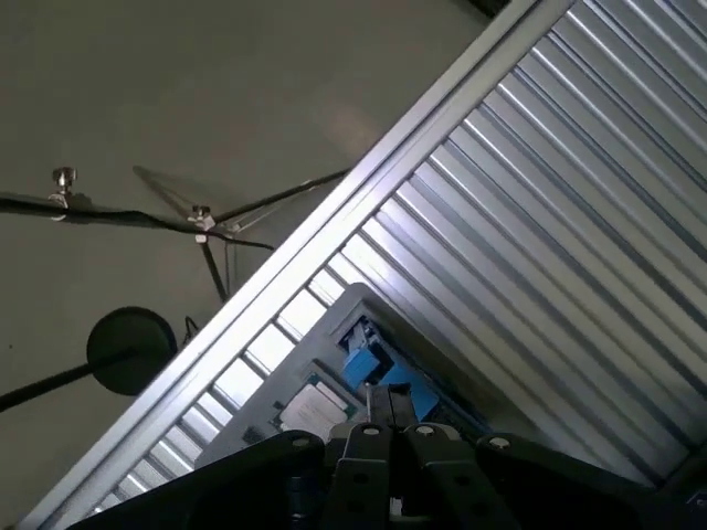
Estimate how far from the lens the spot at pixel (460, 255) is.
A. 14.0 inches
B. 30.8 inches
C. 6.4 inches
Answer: A.
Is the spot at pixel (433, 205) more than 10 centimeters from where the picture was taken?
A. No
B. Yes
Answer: B.
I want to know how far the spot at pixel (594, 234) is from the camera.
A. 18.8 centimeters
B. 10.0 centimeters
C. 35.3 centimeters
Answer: C.
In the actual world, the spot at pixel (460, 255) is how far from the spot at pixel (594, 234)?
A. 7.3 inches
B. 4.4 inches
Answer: B.
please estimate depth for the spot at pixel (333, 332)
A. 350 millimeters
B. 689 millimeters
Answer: A.
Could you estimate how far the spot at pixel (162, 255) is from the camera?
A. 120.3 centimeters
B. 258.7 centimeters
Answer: A.
